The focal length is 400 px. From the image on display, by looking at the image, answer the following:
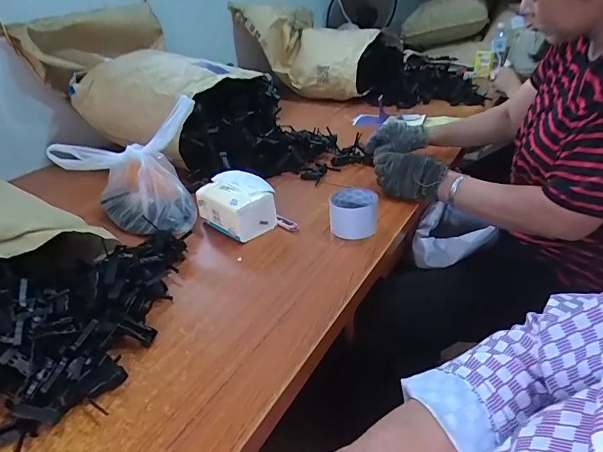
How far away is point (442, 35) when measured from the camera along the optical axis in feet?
6.513

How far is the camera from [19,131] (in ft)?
3.440

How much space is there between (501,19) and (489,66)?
6.84 inches

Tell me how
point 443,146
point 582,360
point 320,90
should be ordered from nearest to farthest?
point 582,360
point 443,146
point 320,90

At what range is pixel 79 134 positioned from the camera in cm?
110.0

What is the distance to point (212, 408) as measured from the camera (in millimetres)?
427

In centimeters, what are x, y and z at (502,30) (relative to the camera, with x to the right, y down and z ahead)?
(75.9, -73.8, 149.7)

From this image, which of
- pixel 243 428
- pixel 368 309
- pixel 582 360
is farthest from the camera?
pixel 368 309

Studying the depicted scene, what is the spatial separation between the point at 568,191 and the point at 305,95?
118.1 cm

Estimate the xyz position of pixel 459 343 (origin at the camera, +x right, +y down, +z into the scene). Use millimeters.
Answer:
(299, 222, 750)

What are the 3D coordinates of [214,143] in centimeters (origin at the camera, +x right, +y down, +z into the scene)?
(-21.7, -20.5, 98.3)

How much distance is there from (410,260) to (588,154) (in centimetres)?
39.2

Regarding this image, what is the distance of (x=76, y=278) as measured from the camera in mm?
540

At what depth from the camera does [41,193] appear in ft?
3.708

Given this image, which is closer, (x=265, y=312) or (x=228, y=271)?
(x=265, y=312)

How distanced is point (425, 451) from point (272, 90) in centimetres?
102.7

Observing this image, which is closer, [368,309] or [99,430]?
[99,430]

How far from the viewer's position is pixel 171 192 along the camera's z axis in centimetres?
73.2

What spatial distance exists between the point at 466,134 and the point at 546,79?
20.0 centimetres

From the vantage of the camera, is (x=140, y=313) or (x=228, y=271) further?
(x=228, y=271)

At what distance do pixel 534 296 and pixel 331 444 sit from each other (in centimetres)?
51.2

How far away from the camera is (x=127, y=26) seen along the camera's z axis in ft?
3.821

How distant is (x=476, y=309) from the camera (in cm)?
71.4
